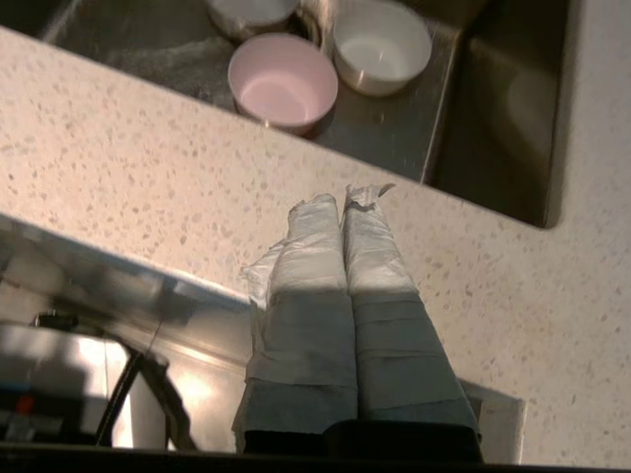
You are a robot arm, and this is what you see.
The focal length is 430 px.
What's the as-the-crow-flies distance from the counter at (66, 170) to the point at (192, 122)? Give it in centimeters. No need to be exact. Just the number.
7

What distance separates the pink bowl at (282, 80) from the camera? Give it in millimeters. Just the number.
518

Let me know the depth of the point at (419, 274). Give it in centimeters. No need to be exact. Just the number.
23

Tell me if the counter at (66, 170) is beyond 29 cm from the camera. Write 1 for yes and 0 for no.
0

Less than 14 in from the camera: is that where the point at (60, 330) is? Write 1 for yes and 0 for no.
0

